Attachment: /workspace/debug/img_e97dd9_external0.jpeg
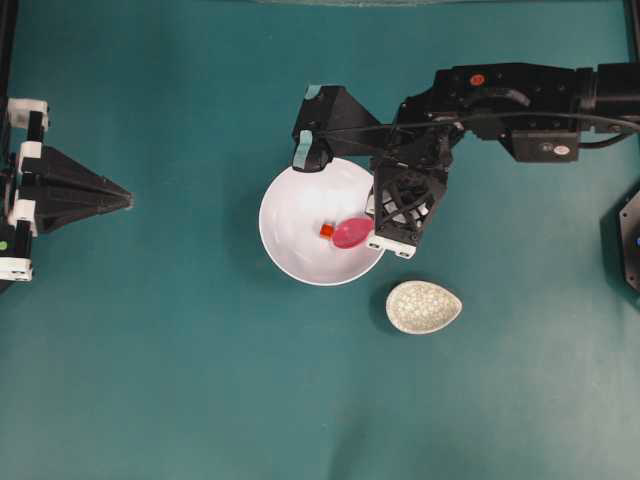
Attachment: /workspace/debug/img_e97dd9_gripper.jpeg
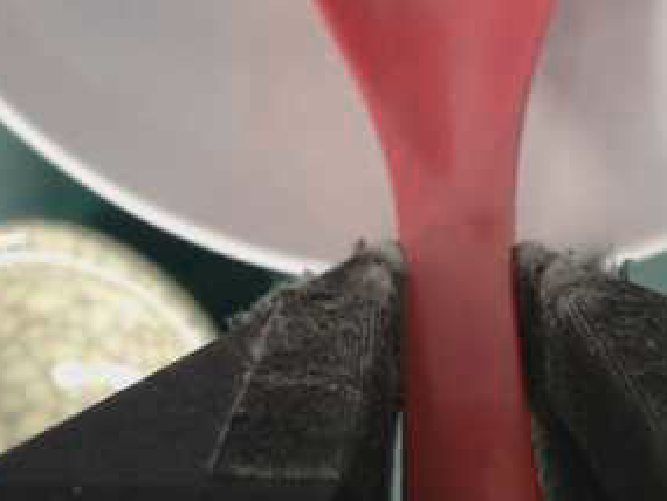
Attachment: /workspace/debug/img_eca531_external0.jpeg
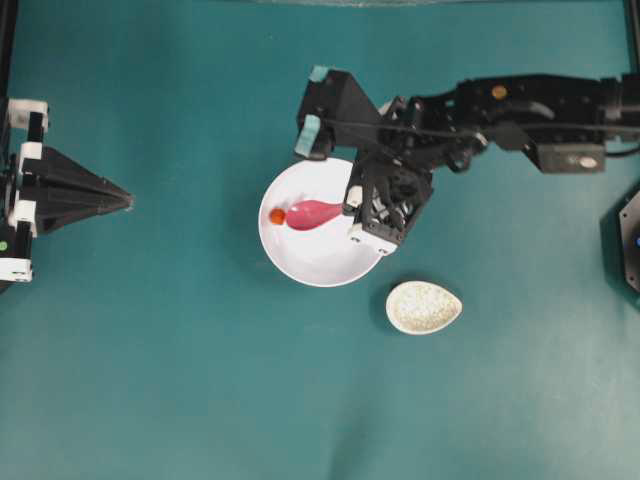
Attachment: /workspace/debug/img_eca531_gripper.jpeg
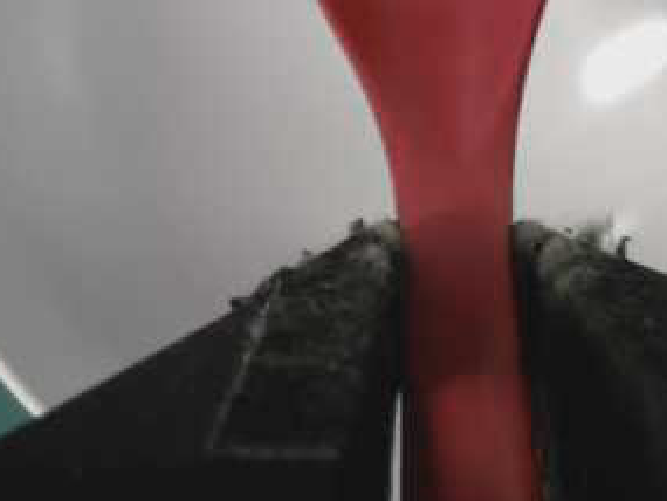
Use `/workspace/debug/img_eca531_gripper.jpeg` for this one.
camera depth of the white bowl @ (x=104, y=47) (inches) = 10.1
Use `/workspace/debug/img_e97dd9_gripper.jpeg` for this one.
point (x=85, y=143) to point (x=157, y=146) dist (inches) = 0.4
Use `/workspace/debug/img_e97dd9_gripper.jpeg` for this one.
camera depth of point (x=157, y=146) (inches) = 8.1
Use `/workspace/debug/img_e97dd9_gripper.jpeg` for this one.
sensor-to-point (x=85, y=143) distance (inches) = 7.9
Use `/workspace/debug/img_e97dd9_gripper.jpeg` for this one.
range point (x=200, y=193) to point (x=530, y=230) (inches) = 1.7
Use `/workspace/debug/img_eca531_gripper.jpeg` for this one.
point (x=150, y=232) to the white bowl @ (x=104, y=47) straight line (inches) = 1.3
